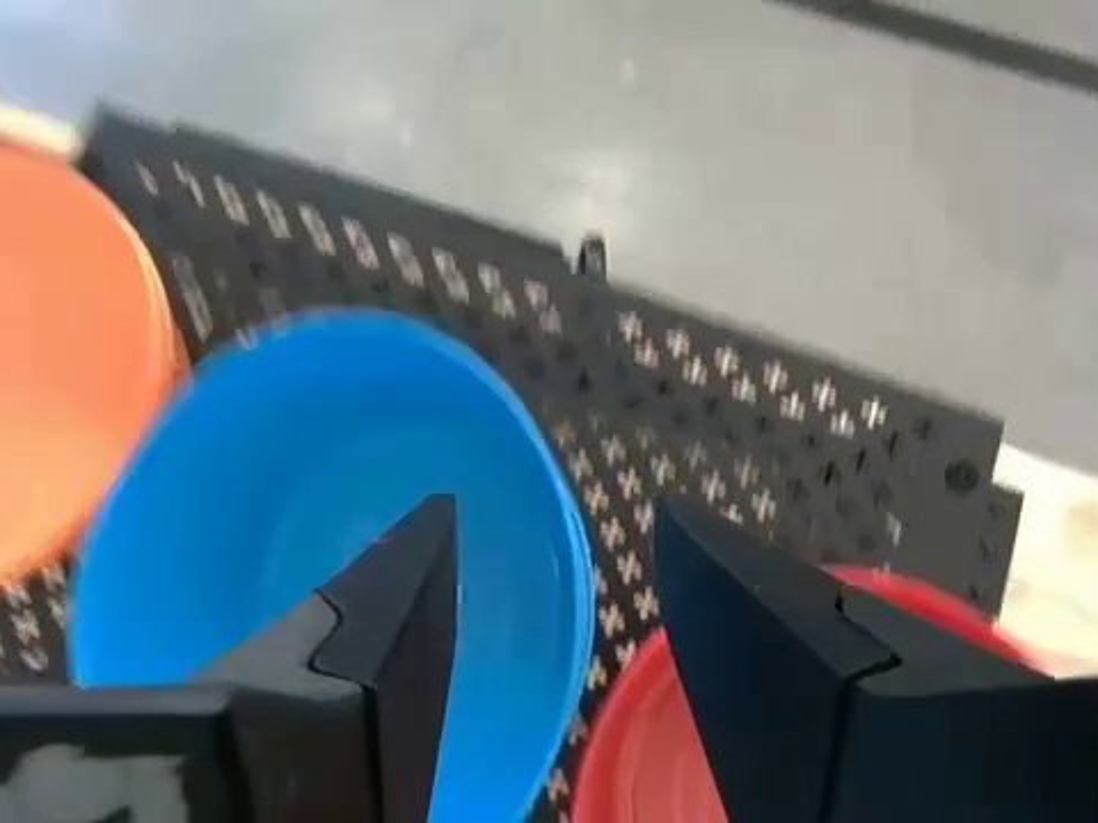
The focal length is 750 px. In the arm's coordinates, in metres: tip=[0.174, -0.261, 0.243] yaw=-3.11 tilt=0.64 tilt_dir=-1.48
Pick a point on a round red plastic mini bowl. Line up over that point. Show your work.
Round red plastic mini bowl: pixel (646, 780)
Spot straight below the gripper: (562, 568)
Gap right in the image ≈ 0.020 m
Gap up in the image ≈ -0.051 m
Image right, in the arm's axes = (cos(yaw), sin(yaw)) = (cos(-3.11), sin(-3.11)) = (-1.000, -0.032)
Image up, in the arm's axes = (-sin(yaw), cos(yaw)) = (0.032, -1.000)
Move = gap right × image right + gap up × image up = 0.020 × (-1.000, -0.032) + (-0.051) × (0.032, -1.000) = (-0.022, 0.050) m
Goal = tip + move = (0.174, -0.261) + (-0.022, 0.050) = (0.152, -0.211) m
Length of the move = √((-0.022)² + 0.050²) = 0.055 m
Lined up before moving (within 0.02 m)? 0.055 ≥ 0.02, so no
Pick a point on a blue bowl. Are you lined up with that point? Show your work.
Blue bowl: pixel (351, 419)
Spot straight below the gripper: (562, 568)
Gap right in the image ≈ -0.054 m
Gap up in the image ≈ 0.039 m
Image right, in the arm's axes = (cos(yaw), sin(yaw)) = (cos(-3.11), sin(-3.11)) = (-1.000, -0.032)
Image up, in the arm's axes = (-sin(yaw), cos(yaw)) = (0.032, -1.000)
Move = gap right × image right + gap up × image up = -0.054 × (-1.000, -0.032) + 0.039 × (0.032, -1.000) = (0.055, -0.037) m
Goal = tip + move = (0.174, -0.261) + (0.055, -0.037) = (0.229, -0.298) m
Length of the move = √(0.055² + (-0.037)²) = 0.066 m
Lined up (within 0.02 m)? 0.066 ≥ 0.02, so no
